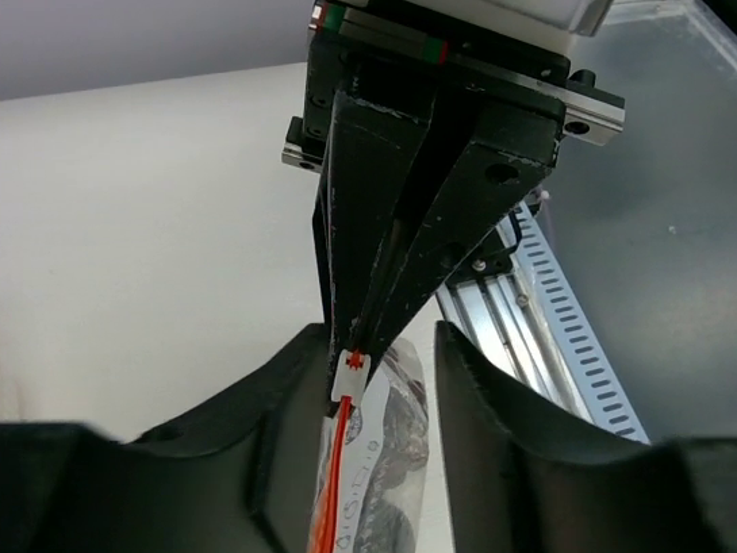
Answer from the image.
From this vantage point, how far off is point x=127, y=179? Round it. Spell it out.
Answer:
fifty-six centimetres
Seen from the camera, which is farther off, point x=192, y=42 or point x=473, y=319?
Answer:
point x=192, y=42
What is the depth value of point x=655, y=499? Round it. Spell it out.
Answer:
three centimetres
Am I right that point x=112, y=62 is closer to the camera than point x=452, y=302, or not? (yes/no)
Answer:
no
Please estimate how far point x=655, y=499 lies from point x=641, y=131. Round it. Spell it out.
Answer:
seventy centimetres
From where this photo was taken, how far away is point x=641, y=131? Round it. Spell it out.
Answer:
sixty-three centimetres
